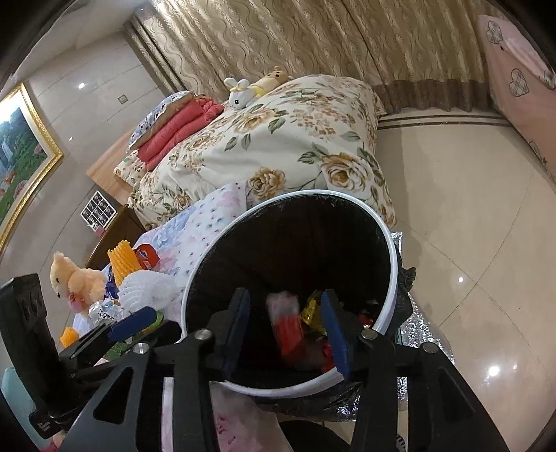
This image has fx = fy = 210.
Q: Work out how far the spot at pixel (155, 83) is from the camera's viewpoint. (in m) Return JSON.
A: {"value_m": 1.530}
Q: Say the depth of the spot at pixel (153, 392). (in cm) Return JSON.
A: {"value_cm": 5.3}
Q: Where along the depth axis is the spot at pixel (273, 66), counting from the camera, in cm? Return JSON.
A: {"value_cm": 127.0}
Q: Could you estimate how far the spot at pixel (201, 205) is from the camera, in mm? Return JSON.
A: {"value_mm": 419}
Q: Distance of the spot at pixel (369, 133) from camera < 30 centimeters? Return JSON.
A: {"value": false}
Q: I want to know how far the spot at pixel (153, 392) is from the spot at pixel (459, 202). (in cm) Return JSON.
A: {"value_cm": 97.9}
